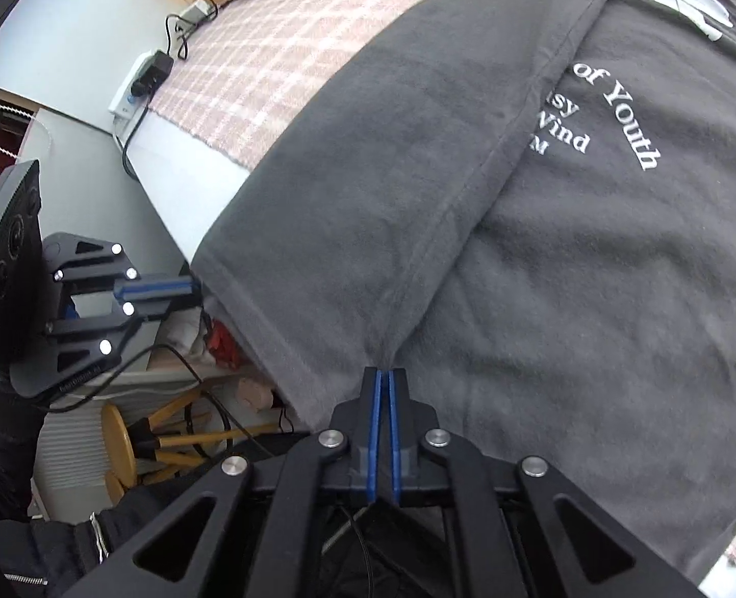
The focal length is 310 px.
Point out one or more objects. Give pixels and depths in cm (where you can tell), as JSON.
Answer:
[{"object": "wooden stool", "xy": [129, 443]}, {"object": "white lettering", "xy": [617, 112], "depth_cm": 10.0}]

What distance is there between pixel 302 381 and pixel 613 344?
0.485 feet

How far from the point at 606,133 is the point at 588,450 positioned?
0.151 meters

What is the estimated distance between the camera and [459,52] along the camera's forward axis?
136 millimetres

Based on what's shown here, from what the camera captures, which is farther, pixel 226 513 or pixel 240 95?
pixel 240 95

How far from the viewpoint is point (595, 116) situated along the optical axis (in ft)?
0.354

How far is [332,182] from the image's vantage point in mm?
160

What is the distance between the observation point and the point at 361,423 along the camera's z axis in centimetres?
8.4

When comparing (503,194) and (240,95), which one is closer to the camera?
(503,194)

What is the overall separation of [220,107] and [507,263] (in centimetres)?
31.0

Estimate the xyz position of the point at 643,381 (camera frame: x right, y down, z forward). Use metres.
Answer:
(0.117, 0.036, 0.092)

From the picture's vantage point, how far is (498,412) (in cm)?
12.2

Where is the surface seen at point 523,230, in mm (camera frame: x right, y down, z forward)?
(67, -30, 121)

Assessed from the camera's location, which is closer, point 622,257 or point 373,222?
point 622,257

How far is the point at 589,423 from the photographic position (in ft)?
0.335

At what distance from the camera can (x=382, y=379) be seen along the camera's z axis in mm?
113

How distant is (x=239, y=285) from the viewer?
182 millimetres

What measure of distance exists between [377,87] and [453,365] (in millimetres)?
157
